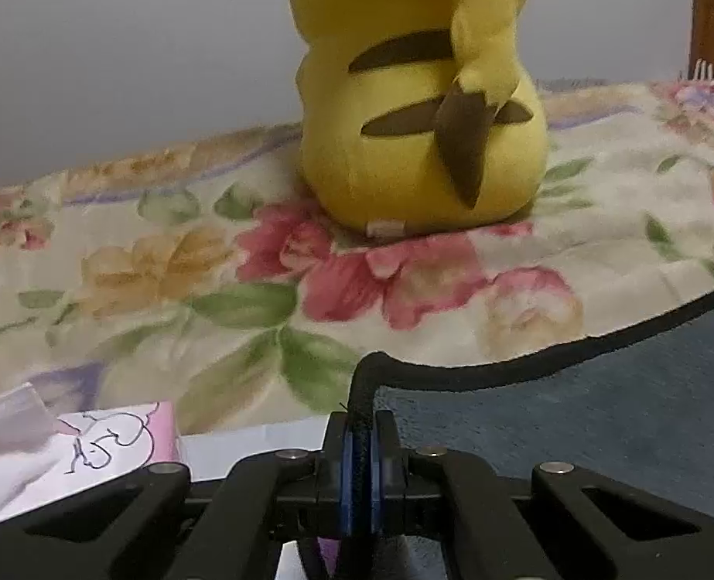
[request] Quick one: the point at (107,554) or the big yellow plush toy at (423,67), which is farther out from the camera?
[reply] the big yellow plush toy at (423,67)
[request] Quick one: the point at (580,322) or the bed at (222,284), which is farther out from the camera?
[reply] the bed at (222,284)
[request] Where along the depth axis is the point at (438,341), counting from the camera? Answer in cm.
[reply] roughly 37.8 cm
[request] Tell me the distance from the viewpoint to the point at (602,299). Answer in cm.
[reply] roughly 40.0 cm
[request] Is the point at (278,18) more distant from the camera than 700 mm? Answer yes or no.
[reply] yes
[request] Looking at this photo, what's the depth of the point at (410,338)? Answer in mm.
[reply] roughly 385 mm
